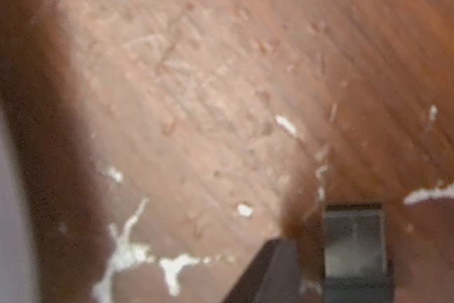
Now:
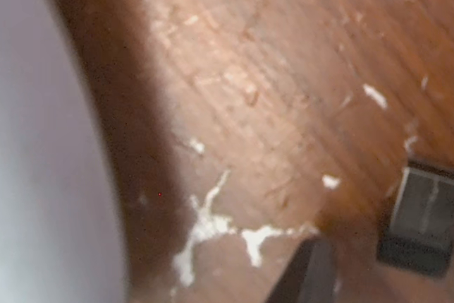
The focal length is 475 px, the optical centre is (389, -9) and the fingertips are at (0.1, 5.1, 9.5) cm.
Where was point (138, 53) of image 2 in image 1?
[59, 84]
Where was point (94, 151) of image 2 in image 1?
[6, 180]
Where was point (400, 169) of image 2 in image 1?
[313, 197]
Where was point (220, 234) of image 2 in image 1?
[138, 262]
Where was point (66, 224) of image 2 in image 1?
out of view
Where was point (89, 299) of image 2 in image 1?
out of view
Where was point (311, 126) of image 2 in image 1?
[225, 155]
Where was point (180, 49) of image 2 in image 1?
[99, 80]
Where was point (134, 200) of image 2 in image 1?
[52, 228]
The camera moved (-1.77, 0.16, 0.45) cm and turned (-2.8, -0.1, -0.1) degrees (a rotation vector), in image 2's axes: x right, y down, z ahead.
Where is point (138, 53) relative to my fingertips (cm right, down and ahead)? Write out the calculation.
Match in image 1: (59, 84)
Lens distortion: small
With the camera's turn undone = (59, 84) rotated by (2.8, 0.1, 0.1) degrees = (63, 59)
Parallax in x = 63 - 138 = -75 px
Pixels from centre = 63 - 389 = -326 px
Depth = (focal length * move right - pixels from centre * move ahead) / parallax = (475 * (-1.77) - (-326) * 0.45) / (-75) = (-840.75 - (-146.7)) / (-75) = -694.05 / (-75) = 9.3 cm
Right of the camera = (x - centre x) * depth / focal length = (138 - 389) * 9.3 / 475 = -4.9 cm
Down from the camera = (y - centre y) * depth / focal length = (53 - (-9)) * 9.3 / 475 = 1.2 cm
From the fingertips = (right, down, depth) - fingertips = (-4.9, 1.2, 9.3) - (0.1, 5.1, 9.5) = (-5.0, -3.9, -0.2) cm
Between the fingers? no
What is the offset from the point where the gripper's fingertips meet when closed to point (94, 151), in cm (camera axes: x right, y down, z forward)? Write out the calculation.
Match in image 1: (6, 180)
Lens distortion: small
With the camera's turn undone = (6, 180) rotated by (2.8, 0.1, 0.1) degrees = (14, 153)
Parallax in x = 14 - 94 = -80 px
Pixels from centre = 14 - 389 = -375 px
Depth = (focal length * move right - pixels from centre * move ahead) / parallax = (475 * (-1.77) - (-375) * 0.45) / (-80) = (-840.75 - (-168.75)) / (-80) = -672 / (-80) = 8.4 cm
Right of the camera ~ -5.3 cm
Down from the camera ~ 2.7 cm
From the fingertips = (right, down, depth) - fingertips = (-5.3, 2.7, 8.4) - (0.1, 5.1, 9.5) = (-5.4, -2.4, -1.1) cm
Between the fingers? no
